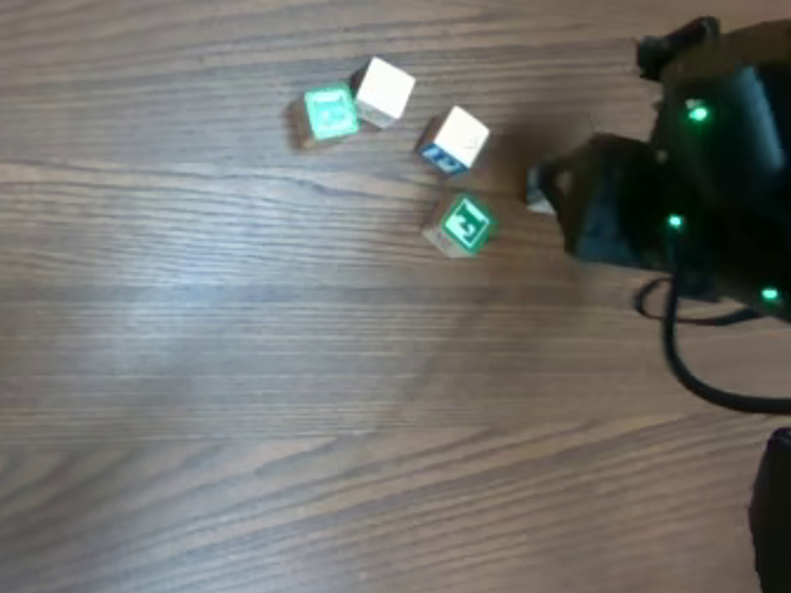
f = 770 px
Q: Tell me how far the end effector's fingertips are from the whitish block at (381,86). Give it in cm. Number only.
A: 39.3
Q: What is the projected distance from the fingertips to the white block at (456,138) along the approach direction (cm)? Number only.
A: 38.2
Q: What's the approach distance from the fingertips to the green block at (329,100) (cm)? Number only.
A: 37.1
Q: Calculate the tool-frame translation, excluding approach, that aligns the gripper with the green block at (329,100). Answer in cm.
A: left: 0.7; down: 7.9
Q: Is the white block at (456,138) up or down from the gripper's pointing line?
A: down
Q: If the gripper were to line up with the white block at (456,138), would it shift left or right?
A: right
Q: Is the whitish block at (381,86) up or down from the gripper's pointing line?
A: down
